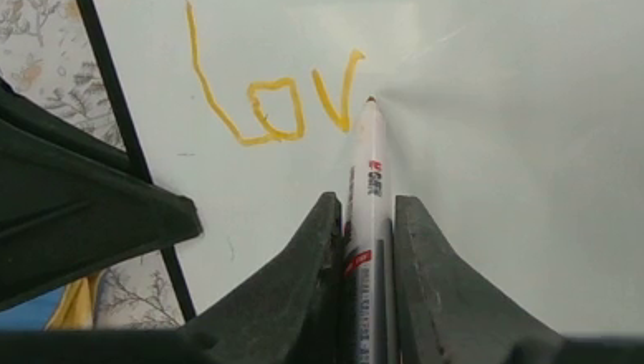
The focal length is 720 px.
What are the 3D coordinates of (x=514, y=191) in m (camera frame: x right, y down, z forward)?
(0.060, 0.003, 0.220)

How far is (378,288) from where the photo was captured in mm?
115

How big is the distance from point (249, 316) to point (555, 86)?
0.14 meters

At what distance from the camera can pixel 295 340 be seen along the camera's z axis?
7.8 cm

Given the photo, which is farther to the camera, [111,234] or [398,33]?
[111,234]

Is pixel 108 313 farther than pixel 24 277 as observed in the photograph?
Yes

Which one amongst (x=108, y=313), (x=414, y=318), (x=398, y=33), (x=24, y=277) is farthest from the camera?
(x=108, y=313)

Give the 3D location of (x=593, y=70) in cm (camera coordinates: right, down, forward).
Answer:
(7.7, -3.2, 19.7)

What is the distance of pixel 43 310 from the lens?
14.11 inches

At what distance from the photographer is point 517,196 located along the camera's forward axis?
22.0 cm

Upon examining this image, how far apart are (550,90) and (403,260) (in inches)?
4.48

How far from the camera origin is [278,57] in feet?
0.71

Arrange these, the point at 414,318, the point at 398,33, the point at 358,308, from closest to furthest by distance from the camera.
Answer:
the point at 414,318 < the point at 358,308 < the point at 398,33

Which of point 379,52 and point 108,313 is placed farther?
point 108,313

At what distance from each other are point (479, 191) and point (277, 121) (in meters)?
0.07

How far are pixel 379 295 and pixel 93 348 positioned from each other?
81 mm

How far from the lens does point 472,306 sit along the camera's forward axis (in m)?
0.09

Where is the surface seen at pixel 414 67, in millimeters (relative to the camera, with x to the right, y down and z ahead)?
(28, -34, 209)

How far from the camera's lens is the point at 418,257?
4.20 inches

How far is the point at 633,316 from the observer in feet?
0.76

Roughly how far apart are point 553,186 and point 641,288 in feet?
0.15

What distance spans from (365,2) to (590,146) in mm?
79

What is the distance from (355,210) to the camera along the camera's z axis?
147mm
